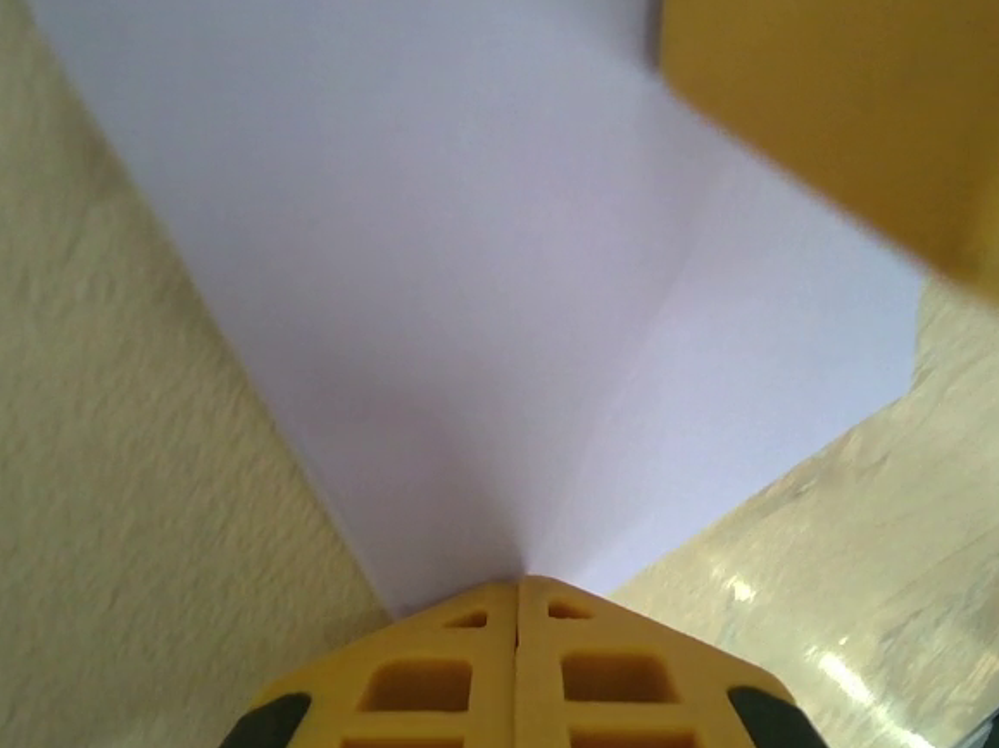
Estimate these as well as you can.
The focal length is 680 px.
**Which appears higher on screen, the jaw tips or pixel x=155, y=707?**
the jaw tips

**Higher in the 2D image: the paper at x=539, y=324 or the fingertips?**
the paper at x=539, y=324

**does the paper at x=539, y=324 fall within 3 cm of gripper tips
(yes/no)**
no

